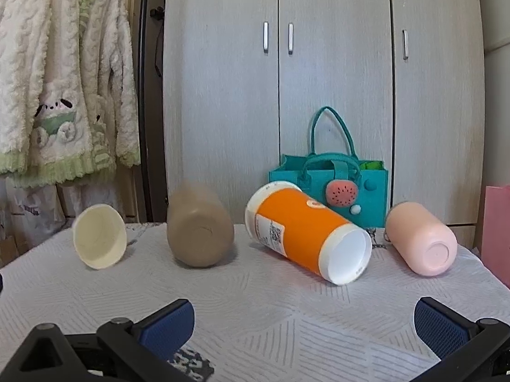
Depth estimate for the tan cup located at <200, 230>, please.
1. 34 cm
2. 17 cm
Answer:
1
Judging by the image, how wide do you think the orange cup located at <284, 220> is?
1. 3 cm
2. 13 cm
3. 6 cm
Answer:
3
Work out whether the orange cup located at <284, 220> or the teal bag located at <353, 184> is the more distant one.
1. the orange cup
2. the teal bag
Answer:
2
